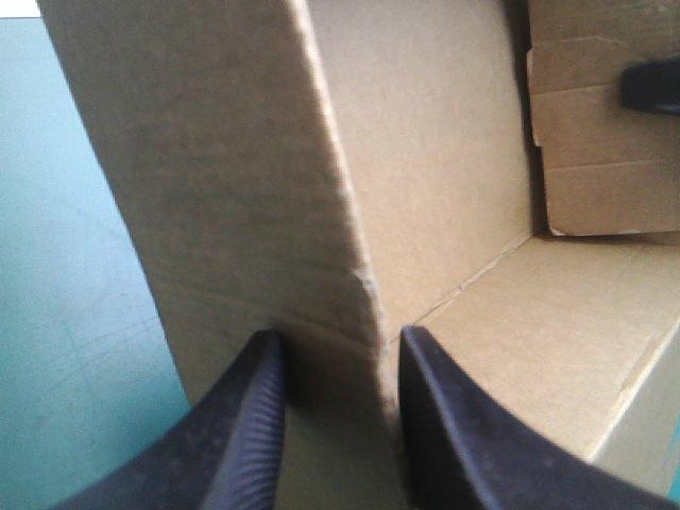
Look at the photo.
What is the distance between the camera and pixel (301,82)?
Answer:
8.5 centimetres
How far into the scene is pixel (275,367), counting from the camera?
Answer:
10.1 centimetres
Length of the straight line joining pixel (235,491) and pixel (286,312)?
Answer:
4.7 centimetres
